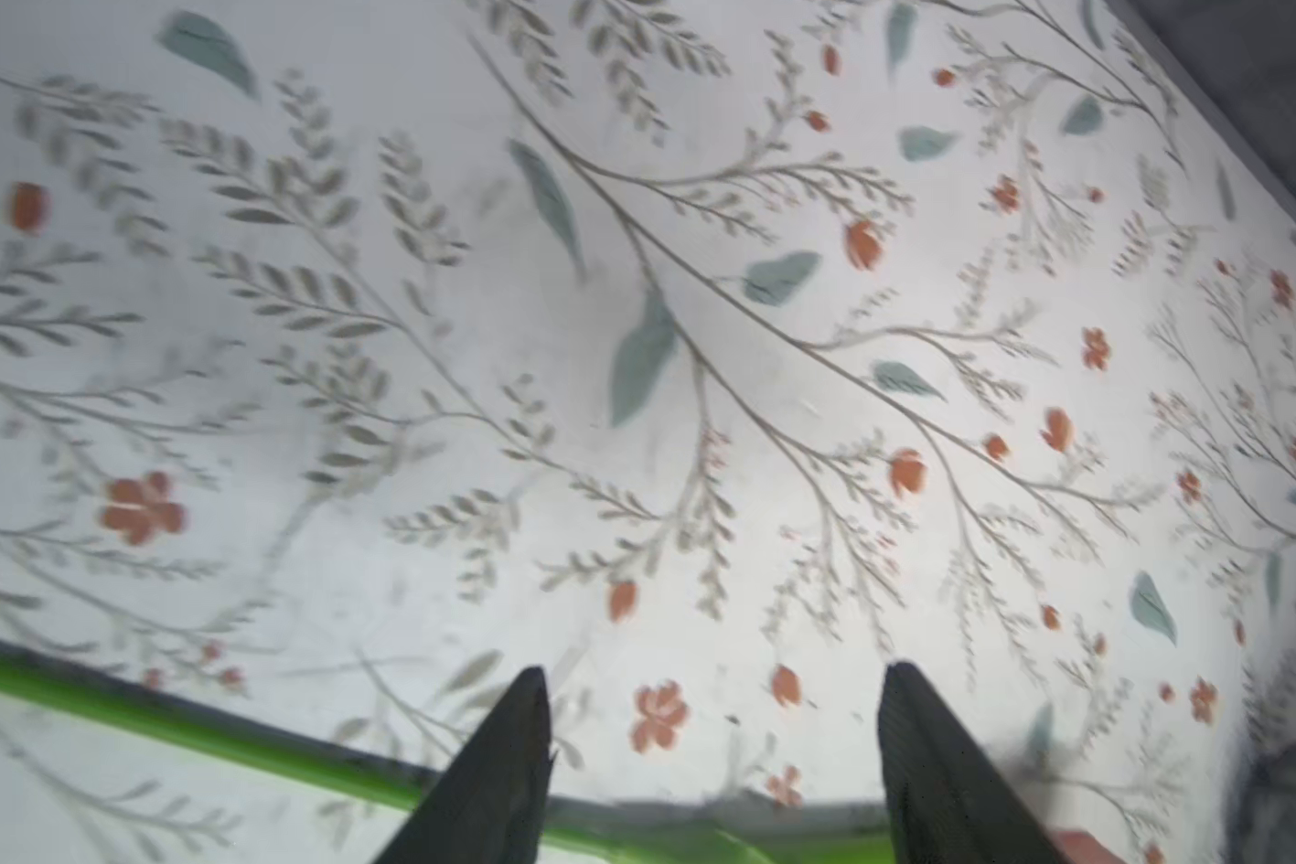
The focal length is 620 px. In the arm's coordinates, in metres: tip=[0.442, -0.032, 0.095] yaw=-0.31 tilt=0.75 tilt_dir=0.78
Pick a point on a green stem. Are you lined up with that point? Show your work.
Green stem: at (152, 712)
Spot straight below the gripper: (595, 607)
Offset right in the image ~ -0.092 m
Offset up in the image ~ -0.012 m
Image right, in the arm's axes = (cos(yaw), sin(yaw)) = (cos(-0.31), sin(-0.31)) = (0.952, -0.305)
Image up, in the arm's axes = (-sin(yaw), cos(yaw)) = (0.305, 0.952)
Move = offset right * image right + offset up * image up = -0.092 * (0.952, -0.305) + (-0.012) * (0.305, 0.952) = (-0.091, 0.017) m
New position = tip + move = (0.442, -0.032) + (-0.091, 0.017) = (0.351, -0.015) m
Distance to move = sqrt((-0.091)**2 + 0.017**2) = 0.093 m
Lined up (within 0.02 m)? 0.093 >= 0.02, so no
